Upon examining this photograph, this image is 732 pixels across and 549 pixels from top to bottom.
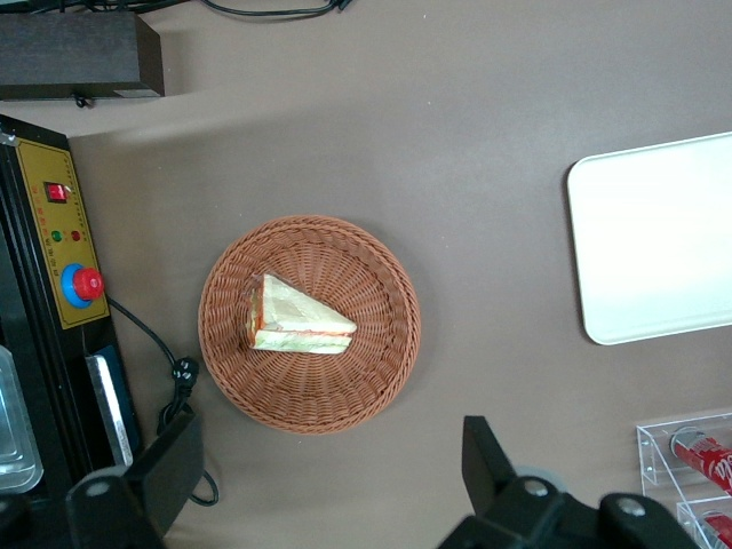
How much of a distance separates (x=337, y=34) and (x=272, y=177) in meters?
0.210

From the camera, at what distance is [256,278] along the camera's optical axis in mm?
616

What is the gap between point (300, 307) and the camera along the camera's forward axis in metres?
0.559

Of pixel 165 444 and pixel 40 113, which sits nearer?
pixel 165 444

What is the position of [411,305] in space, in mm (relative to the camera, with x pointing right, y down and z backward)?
(55, 33, -578)

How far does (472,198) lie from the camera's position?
0.614 m

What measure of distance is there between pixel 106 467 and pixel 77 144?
432mm

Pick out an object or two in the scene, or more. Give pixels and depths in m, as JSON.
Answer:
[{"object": "sandwich", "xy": [295, 319], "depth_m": 0.531}, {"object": "round reddish-brown basket", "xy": [378, 287], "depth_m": 0.610}, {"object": "cream tray", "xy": [663, 240], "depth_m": 0.614}]

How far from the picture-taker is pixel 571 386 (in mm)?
643

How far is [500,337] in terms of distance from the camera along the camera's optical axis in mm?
636

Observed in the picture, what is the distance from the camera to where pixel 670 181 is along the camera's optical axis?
1.984 ft

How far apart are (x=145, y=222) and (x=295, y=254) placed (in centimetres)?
21.9

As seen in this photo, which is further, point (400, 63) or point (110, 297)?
point (110, 297)

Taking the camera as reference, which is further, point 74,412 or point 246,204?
point 246,204

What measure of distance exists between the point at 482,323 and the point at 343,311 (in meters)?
0.198

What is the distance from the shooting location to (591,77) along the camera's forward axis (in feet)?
1.948

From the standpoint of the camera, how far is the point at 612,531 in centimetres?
9.1

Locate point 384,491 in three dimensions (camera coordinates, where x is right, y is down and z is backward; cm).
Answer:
(2.4, 31.7, -66.5)
